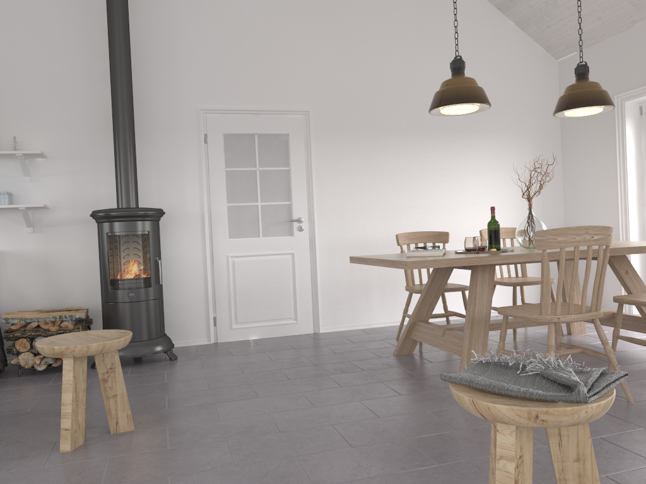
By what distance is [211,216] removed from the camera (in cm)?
494

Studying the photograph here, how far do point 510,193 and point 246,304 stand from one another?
2.92 metres

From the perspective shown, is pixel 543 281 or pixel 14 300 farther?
pixel 14 300

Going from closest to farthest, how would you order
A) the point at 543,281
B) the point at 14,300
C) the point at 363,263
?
1. the point at 543,281
2. the point at 363,263
3. the point at 14,300

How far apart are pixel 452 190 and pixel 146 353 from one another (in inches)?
128

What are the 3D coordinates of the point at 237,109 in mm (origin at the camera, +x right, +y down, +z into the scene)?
(-761, -1181, 4977)

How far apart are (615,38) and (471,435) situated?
4356 millimetres

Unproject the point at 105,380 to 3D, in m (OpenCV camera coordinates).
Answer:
(-1.05, 0.67, 2.70)

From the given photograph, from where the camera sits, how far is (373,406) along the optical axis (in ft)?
9.66

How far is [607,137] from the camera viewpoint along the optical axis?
533cm

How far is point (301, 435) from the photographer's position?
258 centimetres

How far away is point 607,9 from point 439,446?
441 centimetres

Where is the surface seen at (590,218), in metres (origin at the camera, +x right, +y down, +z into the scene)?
(2.67, -0.24, 5.58)

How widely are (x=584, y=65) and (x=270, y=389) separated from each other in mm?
3121

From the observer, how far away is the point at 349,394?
3.18 metres

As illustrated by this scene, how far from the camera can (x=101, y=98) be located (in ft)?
15.3

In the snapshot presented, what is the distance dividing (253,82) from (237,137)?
523mm

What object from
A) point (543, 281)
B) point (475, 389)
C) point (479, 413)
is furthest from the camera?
point (543, 281)

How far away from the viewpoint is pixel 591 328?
189 inches

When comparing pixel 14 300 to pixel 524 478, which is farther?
pixel 14 300

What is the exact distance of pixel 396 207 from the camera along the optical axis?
5.42 m

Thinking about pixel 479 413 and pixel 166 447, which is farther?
pixel 166 447

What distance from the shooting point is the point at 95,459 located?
241 centimetres
